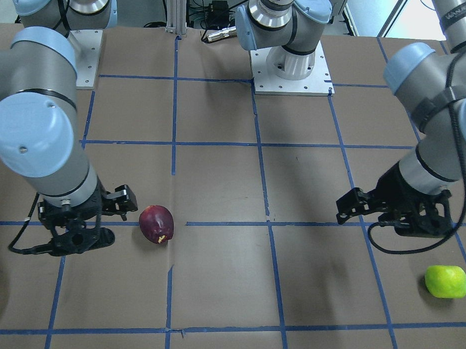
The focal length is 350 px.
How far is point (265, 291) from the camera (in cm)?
77.8
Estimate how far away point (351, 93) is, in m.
1.092
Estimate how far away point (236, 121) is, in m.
1.024
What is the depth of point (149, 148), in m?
0.953
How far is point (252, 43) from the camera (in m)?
0.931
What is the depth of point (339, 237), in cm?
85.6
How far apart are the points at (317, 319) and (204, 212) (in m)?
0.349
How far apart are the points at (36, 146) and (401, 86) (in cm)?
49.7
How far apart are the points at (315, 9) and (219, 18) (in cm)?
143.0
